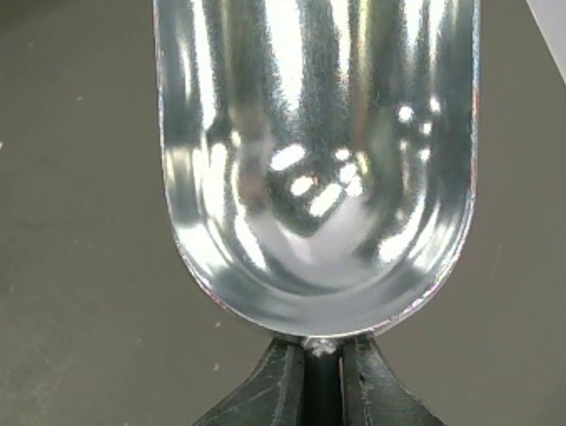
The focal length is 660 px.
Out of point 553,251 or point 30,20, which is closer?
point 30,20

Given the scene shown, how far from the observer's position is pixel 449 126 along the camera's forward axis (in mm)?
139

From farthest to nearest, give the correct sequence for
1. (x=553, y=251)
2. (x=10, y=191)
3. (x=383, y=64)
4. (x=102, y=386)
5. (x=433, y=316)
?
1. (x=553, y=251)
2. (x=433, y=316)
3. (x=102, y=386)
4. (x=10, y=191)
5. (x=383, y=64)

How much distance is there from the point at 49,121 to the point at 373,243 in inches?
11.58

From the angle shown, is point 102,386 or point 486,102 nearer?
point 102,386

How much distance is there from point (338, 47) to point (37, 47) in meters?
0.289

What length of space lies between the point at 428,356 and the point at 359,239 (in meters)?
0.409

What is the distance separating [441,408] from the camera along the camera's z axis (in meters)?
0.527

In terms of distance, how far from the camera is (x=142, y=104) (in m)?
0.407

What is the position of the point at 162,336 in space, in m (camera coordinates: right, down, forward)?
(-0.075, 0.078, 0.418)

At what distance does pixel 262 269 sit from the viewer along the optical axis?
0.138 m

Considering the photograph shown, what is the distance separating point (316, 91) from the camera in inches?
5.44

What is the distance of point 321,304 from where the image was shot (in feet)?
0.442

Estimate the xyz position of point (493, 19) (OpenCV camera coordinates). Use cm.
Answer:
(17.4, -16.0, 53.5)

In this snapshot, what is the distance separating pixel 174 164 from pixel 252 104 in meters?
0.022

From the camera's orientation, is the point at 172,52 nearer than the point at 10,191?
Yes

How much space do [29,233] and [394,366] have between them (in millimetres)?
282

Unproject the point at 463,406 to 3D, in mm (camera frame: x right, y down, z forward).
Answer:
(154, 165, 539)

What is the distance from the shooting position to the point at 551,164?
0.576 m

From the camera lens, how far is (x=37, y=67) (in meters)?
0.380

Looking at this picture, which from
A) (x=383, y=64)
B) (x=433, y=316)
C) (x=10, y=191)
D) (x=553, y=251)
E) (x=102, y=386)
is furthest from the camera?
(x=553, y=251)

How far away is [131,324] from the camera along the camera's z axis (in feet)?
1.341

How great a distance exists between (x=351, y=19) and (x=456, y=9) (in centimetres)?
2.3
